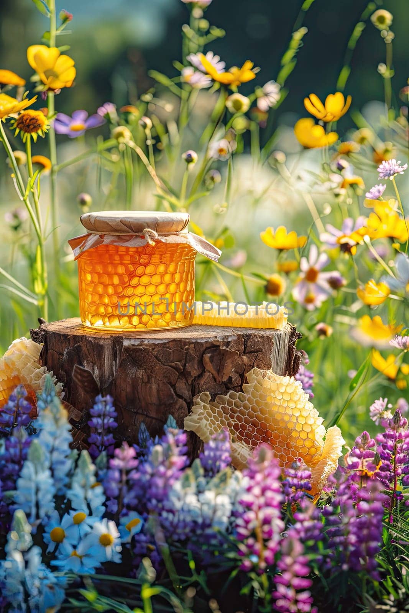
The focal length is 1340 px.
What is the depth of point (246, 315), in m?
1.009
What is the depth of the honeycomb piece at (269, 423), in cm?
96.6
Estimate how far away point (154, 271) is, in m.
0.965
